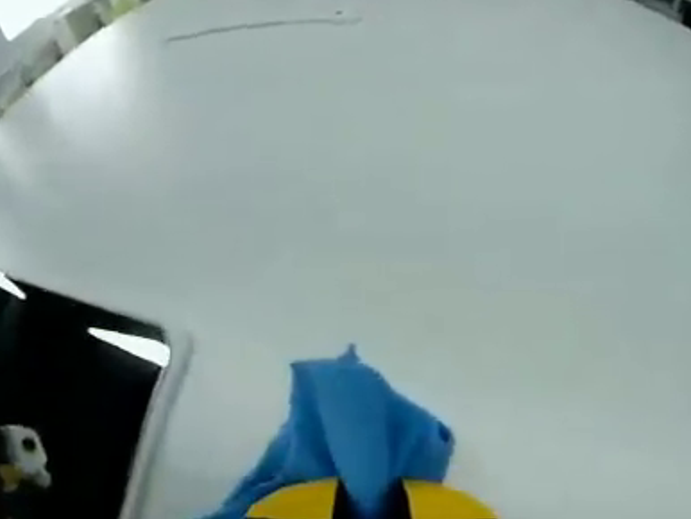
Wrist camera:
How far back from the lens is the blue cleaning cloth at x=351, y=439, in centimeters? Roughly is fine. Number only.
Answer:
10
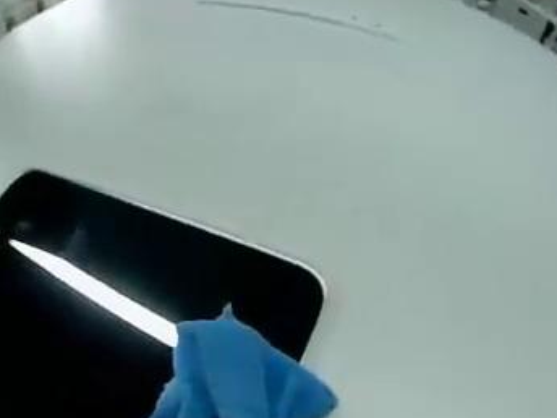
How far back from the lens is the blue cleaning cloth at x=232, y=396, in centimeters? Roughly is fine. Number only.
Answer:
10
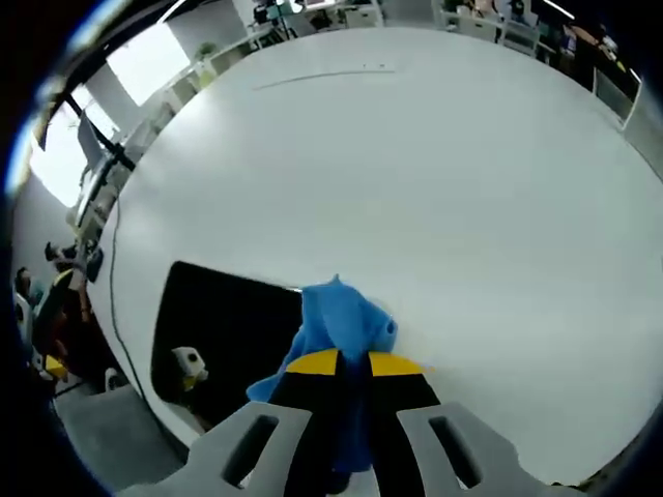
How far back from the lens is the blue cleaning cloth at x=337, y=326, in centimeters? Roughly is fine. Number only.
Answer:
11
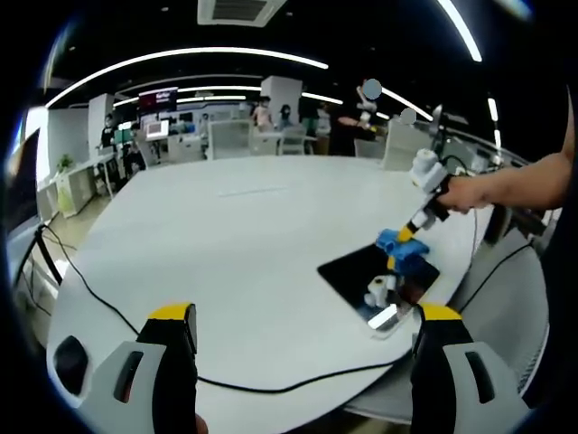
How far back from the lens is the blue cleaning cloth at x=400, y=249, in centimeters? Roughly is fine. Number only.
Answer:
35
